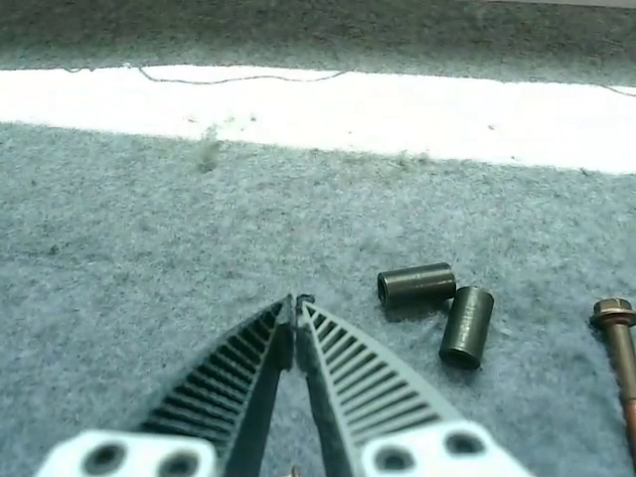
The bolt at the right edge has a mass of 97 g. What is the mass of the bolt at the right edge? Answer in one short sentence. The bolt's mass is 97 g.
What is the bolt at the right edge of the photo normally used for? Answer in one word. Fastening
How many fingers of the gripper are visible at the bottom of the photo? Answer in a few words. Two gripper fingers.
How much is the width of the sleeves at (415,284), in metres? Use a full sentence. The width of the sleeves at (415,284) is 0.016 metres.
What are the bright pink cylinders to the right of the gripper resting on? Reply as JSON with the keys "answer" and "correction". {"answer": "a grey, carpet-like surface", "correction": "The cylinders are dark metallic grey, not bright pink."}
